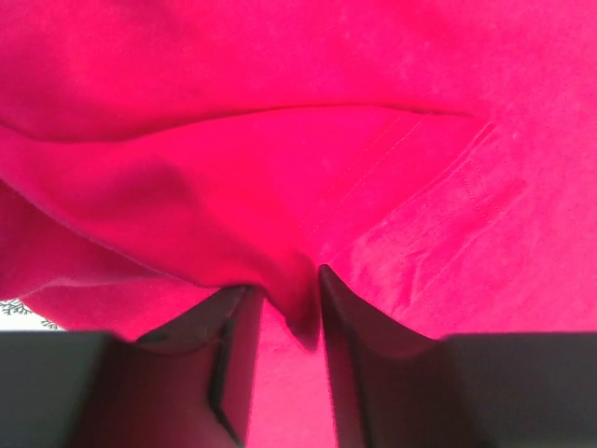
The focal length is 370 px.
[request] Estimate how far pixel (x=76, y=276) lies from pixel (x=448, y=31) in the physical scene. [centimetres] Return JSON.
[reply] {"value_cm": 15.8}
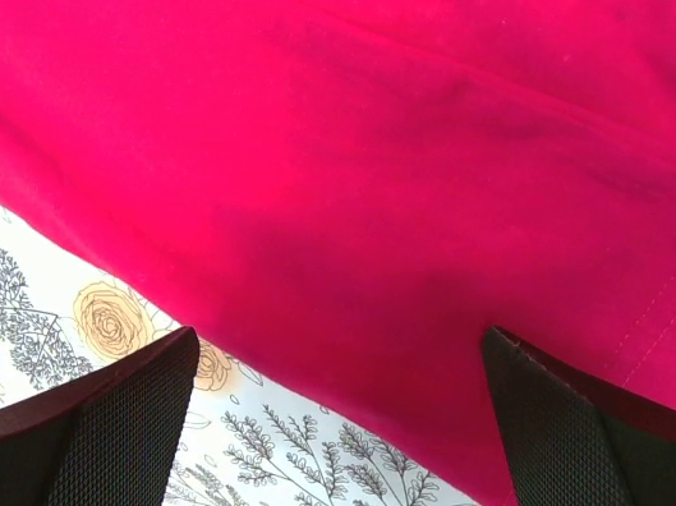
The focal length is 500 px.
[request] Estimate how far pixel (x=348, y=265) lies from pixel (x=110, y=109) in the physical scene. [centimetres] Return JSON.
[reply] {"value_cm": 9.9}
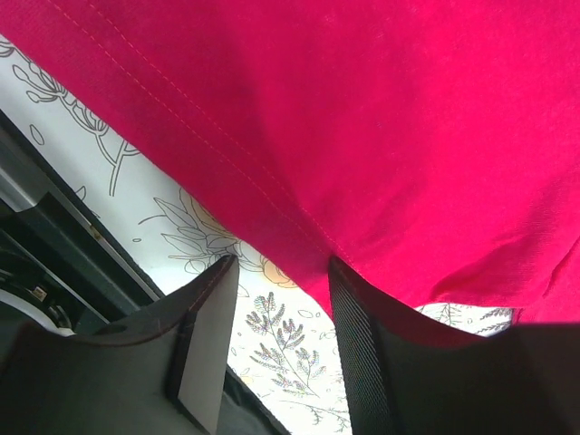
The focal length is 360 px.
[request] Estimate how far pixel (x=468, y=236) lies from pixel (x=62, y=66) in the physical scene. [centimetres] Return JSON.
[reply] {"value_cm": 15.1}
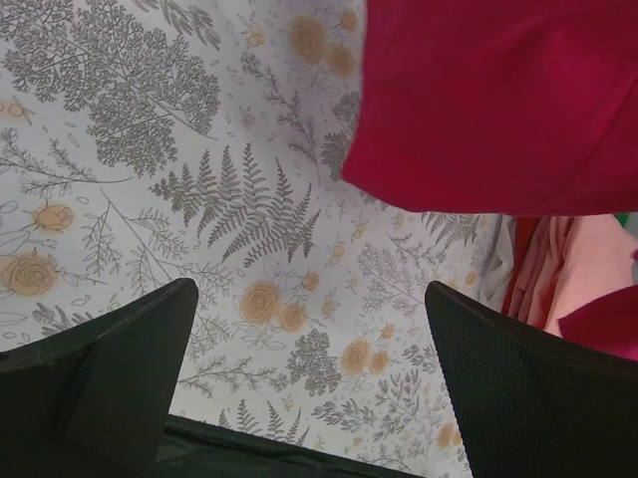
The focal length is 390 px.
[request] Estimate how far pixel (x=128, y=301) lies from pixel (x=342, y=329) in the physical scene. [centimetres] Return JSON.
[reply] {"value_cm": 22.0}
